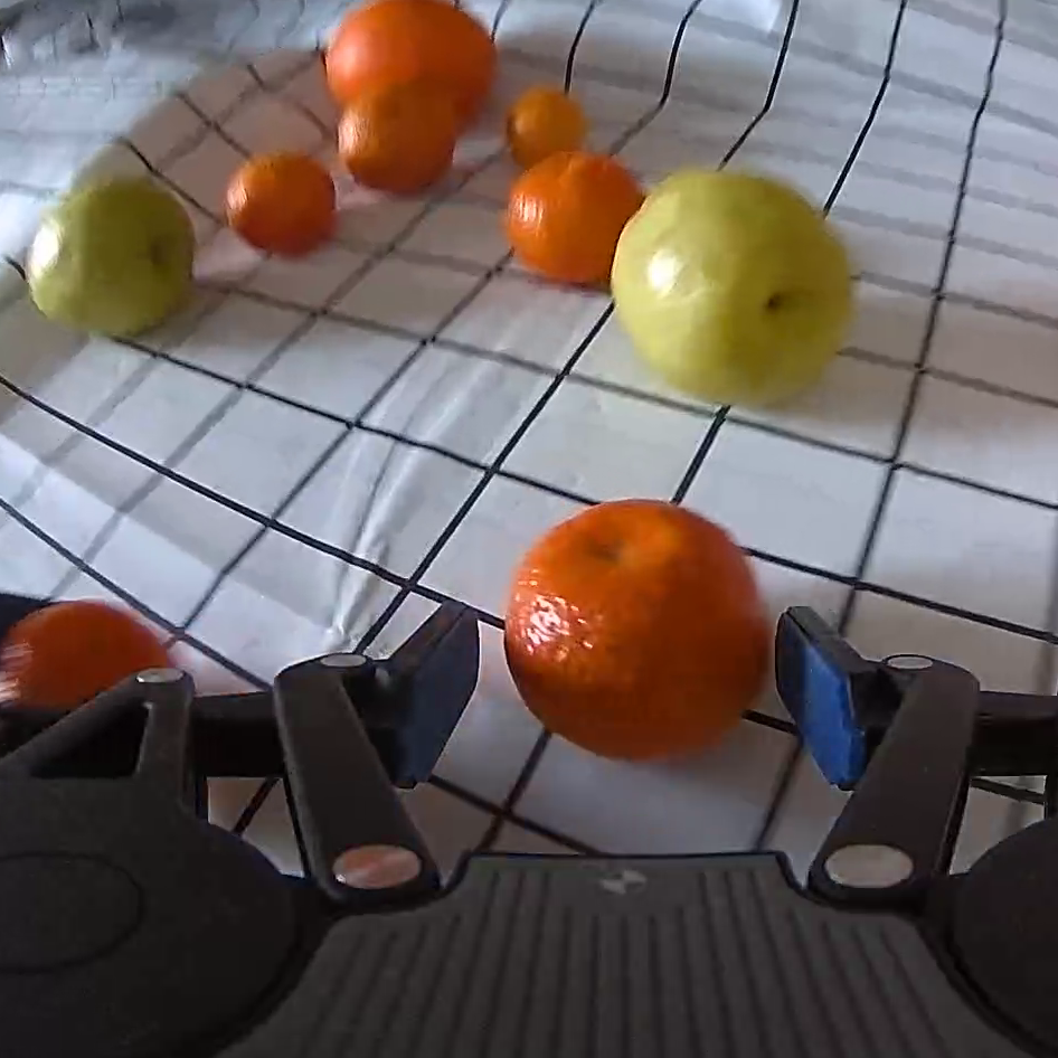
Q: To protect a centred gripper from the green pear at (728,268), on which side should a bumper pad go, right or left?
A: Right.
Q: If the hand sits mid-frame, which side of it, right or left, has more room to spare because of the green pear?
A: Left.
